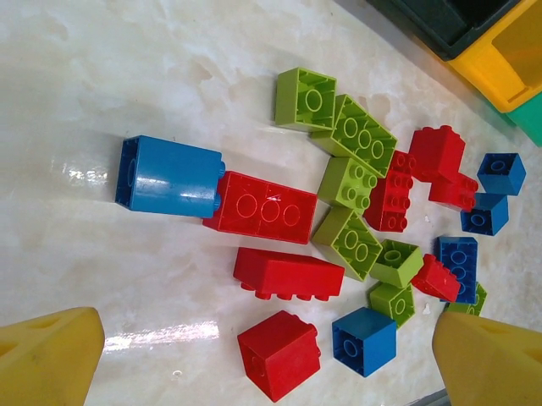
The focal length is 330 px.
To grasp the red lego seen at (258, 207), what opening width is needed? Round it.
=> 0.03 m
Estimate the real-world distance between the blue lego seen at (166, 177) and the blue brick seen at (501, 172).
(A) 0.77 m
(B) 0.38 m
(C) 1.59 m
(D) 0.18 m
=> B
Measure the blue lego seen at (166, 177) for me, longest side.
(A) 0.10 m
(B) 0.05 m
=> B
Could a parallel gripper set to 0.06 m close around the blue lego seen at (166, 177)?
(A) No
(B) Yes
=> B
